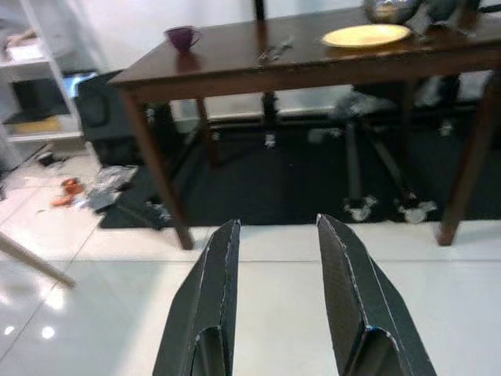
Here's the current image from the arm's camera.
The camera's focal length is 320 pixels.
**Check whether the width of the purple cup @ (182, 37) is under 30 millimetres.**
nope

